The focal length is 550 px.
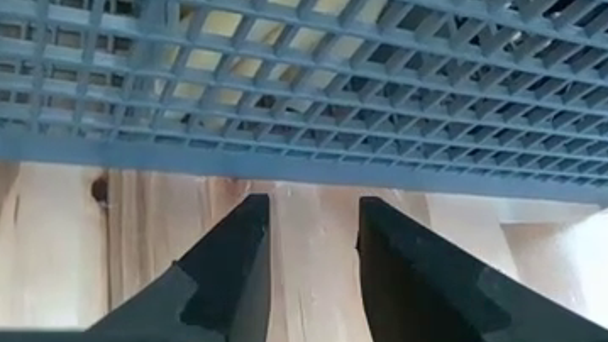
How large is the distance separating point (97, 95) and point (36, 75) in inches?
0.65

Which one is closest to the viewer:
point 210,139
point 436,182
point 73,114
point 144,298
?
point 144,298

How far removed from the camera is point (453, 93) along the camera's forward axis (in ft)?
0.578

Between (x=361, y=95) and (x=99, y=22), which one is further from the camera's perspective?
(x=361, y=95)

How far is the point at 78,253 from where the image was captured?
0.545 feet

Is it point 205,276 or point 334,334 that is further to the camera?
point 334,334

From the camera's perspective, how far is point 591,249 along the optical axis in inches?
10.52

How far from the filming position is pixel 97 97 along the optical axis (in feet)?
0.472

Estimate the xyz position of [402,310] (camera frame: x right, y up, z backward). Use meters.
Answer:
(0.014, -0.020, -0.083)

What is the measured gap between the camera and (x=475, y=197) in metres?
0.249

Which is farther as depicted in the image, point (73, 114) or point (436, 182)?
point (436, 182)

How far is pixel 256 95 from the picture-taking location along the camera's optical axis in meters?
0.157

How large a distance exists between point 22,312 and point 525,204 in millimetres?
213

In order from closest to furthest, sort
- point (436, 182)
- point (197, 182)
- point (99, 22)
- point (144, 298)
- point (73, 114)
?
point (144, 298), point (99, 22), point (73, 114), point (197, 182), point (436, 182)

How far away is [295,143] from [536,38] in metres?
0.079

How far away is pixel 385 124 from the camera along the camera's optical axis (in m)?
0.184

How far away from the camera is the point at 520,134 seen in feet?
0.651

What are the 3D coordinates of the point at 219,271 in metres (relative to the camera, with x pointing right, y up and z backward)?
(-0.011, -0.013, -0.072)

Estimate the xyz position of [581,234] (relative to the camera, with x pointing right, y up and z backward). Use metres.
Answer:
(0.129, -0.029, -0.269)

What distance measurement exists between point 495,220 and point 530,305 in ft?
0.619

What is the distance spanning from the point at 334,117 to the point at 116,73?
0.070 metres

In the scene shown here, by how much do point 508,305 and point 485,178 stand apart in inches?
6.79

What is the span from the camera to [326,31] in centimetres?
13.2
